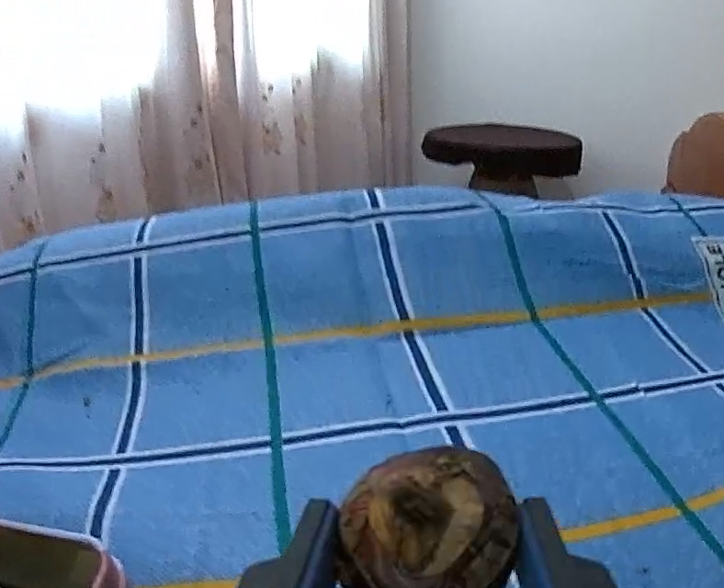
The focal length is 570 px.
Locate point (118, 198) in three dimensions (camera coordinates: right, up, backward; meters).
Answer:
(-0.541, 0.222, -1.156)

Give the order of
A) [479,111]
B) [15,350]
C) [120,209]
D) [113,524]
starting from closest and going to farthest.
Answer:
[113,524], [15,350], [120,209], [479,111]

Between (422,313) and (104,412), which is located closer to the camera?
(104,412)

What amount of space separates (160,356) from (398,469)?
23.2 centimetres

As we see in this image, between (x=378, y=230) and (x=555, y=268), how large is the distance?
113 mm

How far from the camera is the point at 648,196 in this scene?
1.263ft

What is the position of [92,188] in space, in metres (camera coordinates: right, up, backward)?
(-0.575, 0.237, -1.090)

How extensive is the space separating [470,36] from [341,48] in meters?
0.699

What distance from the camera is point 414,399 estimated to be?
26.7 cm

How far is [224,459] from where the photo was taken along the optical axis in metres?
0.234

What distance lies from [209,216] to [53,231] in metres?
0.881

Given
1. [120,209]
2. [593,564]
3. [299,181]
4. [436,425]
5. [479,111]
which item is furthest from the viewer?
[479,111]

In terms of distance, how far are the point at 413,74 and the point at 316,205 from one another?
228.5 cm

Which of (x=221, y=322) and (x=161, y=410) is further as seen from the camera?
(x=221, y=322)

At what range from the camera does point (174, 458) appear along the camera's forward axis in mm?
237

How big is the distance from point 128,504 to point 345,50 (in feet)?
6.574

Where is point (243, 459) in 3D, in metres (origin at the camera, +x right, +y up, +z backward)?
(-0.053, -0.071, -0.235)

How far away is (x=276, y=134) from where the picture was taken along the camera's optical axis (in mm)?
1661

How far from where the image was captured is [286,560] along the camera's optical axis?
0.300ft

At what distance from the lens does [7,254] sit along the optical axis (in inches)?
13.96

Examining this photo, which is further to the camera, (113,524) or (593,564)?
(113,524)

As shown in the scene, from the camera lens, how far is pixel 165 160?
129.4 cm

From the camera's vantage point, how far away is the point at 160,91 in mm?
1233
